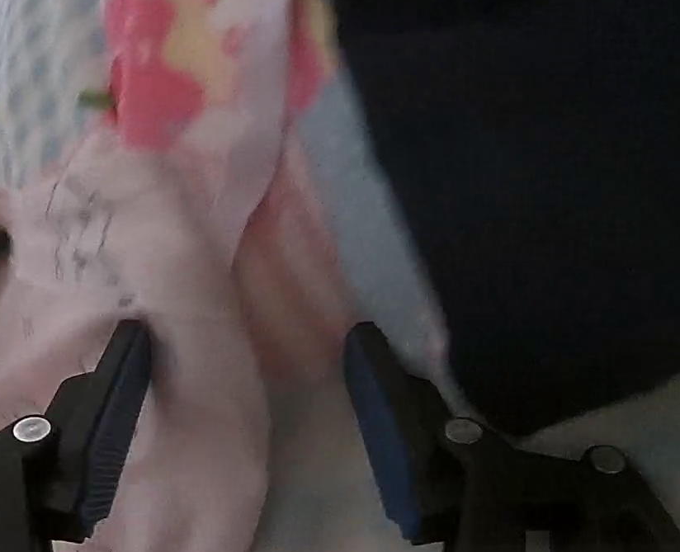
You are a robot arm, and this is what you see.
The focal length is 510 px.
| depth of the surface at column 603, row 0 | 6.3 cm |
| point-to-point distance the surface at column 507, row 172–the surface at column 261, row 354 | 6.8 cm |
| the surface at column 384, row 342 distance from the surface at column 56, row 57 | 22.3 cm |
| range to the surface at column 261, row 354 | 11.6 cm |
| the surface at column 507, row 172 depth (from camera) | 8.1 cm |
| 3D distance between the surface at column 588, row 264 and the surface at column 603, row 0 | 4.0 cm |
